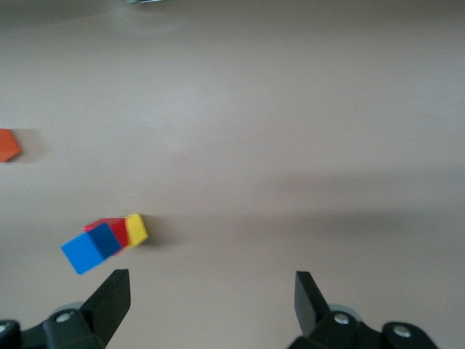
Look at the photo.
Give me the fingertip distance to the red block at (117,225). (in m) 0.347 m
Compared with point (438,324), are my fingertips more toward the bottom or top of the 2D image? Top
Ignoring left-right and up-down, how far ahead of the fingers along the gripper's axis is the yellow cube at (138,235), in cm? 33.9 cm
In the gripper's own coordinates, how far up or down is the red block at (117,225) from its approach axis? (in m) Down by 0.055 m
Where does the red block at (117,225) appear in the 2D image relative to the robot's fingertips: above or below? Above
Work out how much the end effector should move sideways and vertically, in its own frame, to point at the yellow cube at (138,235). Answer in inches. Left by 6.3 in; down by 3.5 in
